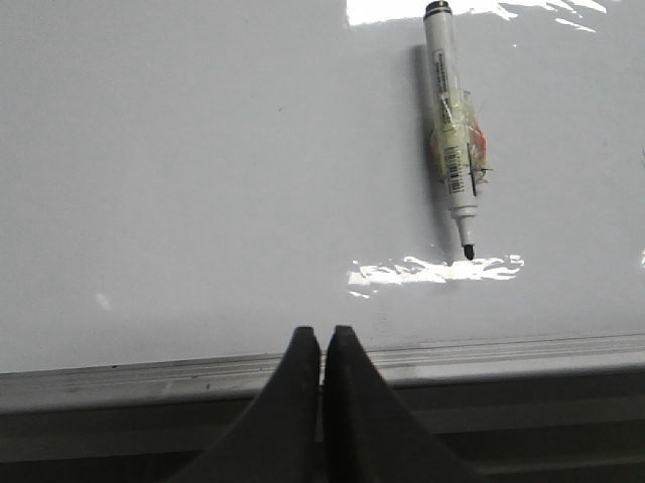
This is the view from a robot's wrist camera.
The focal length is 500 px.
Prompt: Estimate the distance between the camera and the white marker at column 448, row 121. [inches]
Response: 10.0

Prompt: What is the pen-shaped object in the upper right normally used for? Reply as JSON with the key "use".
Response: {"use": "writing or drawing"}

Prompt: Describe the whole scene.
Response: A glossy white panel with a metal-looking edge along the bottom fills most of the view, with a few bright reflections on it. A white marker with black ends is on the right side, with a crumpled, colorful bit of material behind it. The dark tips of a gripper reach in from the bottom of the photo.

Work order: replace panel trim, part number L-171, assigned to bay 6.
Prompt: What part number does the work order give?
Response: The part number given is L-171.

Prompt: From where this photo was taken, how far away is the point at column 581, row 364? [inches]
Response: 10.0

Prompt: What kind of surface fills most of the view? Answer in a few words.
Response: A smooth, glossy white panel

